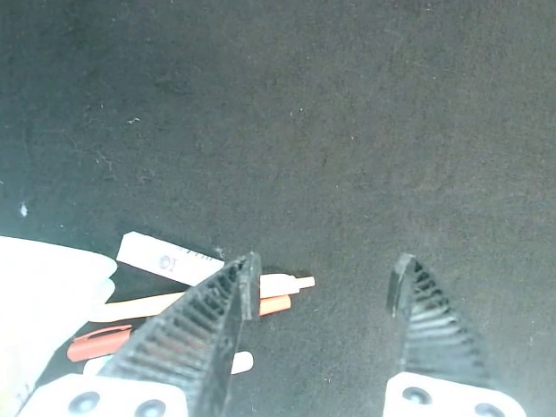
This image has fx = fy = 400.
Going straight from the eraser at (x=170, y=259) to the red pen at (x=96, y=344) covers 7 centimeters.
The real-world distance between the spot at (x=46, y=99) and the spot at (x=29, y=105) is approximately 1 centimeter.
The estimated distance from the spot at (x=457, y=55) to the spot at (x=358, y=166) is 9 centimeters.
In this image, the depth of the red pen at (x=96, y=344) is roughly 26 centimeters.
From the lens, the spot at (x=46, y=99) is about 24 centimeters away.
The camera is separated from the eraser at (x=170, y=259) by 26 centimeters.
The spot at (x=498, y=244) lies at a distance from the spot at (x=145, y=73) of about 24 centimeters.
